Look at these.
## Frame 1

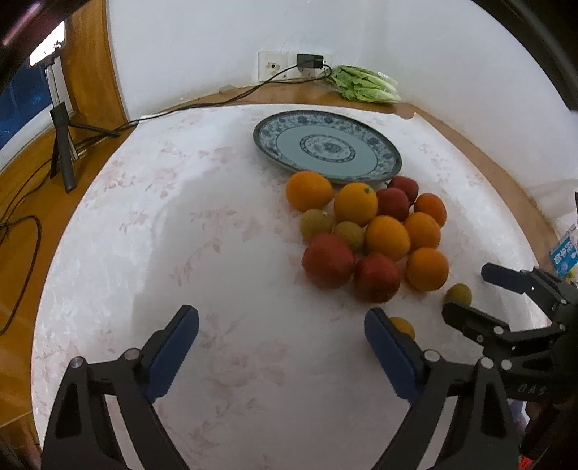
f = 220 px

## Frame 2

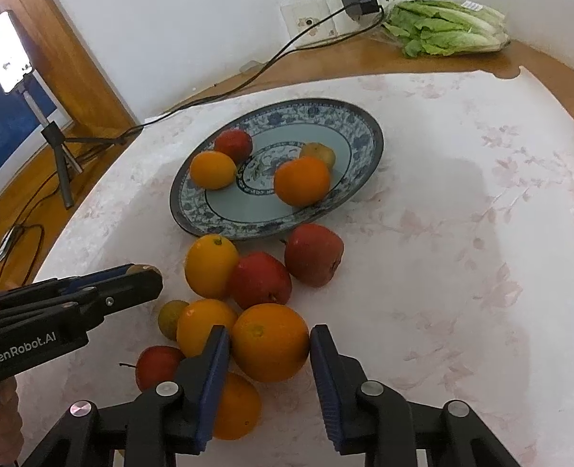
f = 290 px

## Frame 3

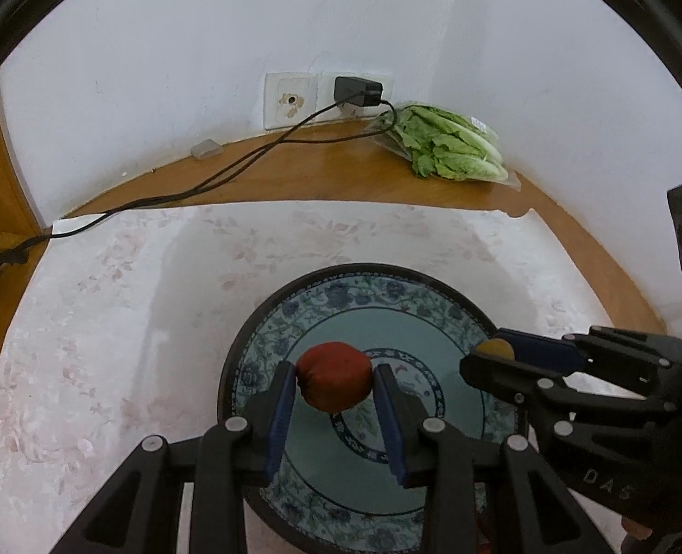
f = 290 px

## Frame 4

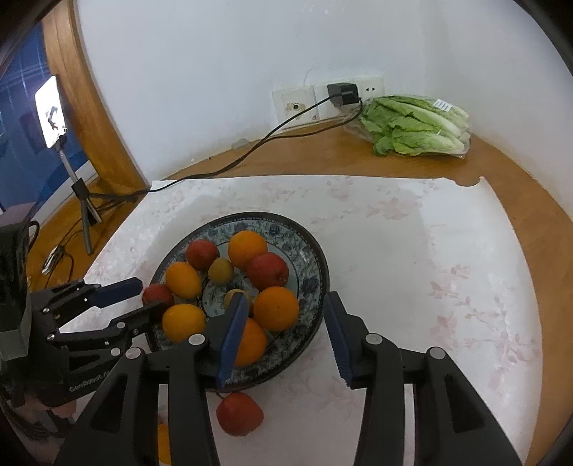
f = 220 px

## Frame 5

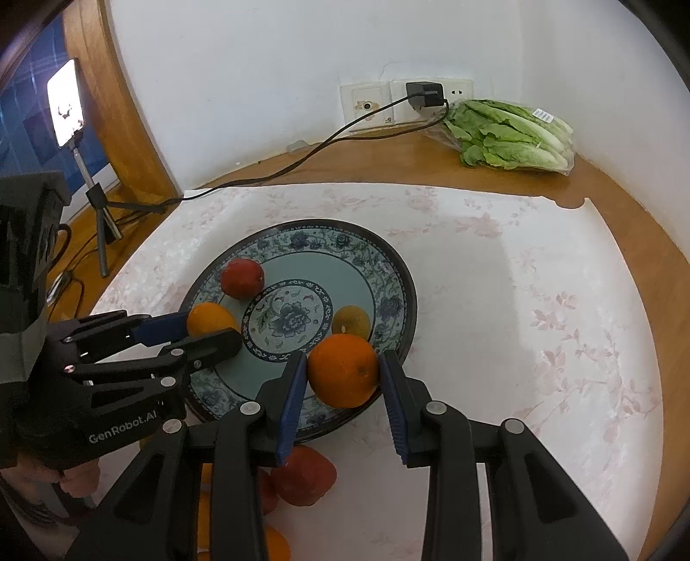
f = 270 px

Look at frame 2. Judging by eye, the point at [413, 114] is 9 inches from the camera.
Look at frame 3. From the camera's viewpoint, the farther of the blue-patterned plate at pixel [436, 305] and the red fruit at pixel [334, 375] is the blue-patterned plate.
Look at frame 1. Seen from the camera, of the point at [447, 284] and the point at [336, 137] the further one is the point at [336, 137].
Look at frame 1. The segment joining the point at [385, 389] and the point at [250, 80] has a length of 24 inches.
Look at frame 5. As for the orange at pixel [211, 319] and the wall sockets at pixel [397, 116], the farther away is the wall sockets.
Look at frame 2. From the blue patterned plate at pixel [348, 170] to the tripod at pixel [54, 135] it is 19 inches.
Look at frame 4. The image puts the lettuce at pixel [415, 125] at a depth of 11 inches.
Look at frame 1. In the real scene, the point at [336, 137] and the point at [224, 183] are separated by 6 inches, point to point.
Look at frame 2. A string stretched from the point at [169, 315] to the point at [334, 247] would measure 4 inches.
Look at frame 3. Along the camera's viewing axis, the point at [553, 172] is 17 inches out.
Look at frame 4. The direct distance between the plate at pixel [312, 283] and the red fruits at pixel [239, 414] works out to 4 inches.
